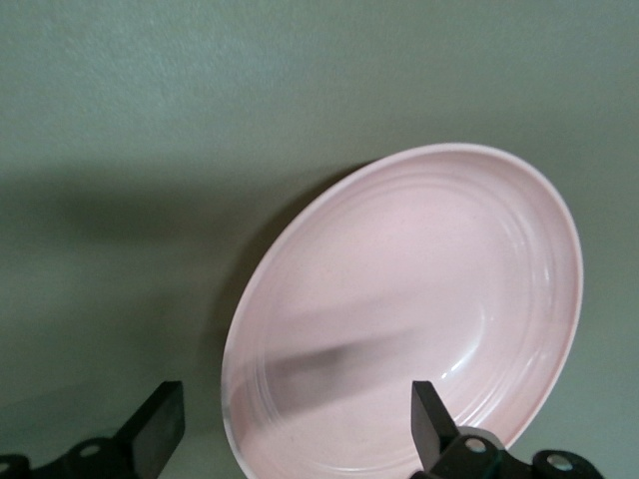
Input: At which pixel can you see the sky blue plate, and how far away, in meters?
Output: not in this picture
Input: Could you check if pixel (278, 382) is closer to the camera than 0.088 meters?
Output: no
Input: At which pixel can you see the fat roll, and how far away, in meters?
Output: not in frame
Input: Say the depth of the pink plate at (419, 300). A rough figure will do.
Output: 0.20 meters
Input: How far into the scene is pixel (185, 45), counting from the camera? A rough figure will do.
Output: 0.13 meters
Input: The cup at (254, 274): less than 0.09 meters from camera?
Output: not in view
